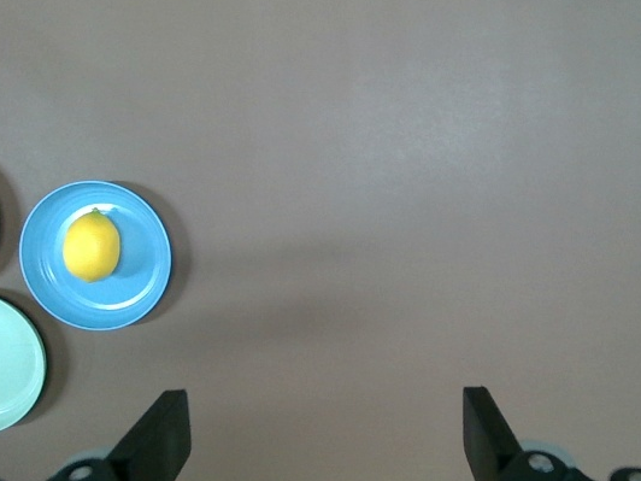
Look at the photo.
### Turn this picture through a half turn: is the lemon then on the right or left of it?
Right

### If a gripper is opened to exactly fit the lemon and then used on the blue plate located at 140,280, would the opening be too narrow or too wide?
Too narrow

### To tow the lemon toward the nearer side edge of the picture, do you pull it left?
Yes

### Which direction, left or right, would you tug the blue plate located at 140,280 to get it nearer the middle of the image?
Right

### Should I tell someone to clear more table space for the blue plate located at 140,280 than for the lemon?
Yes

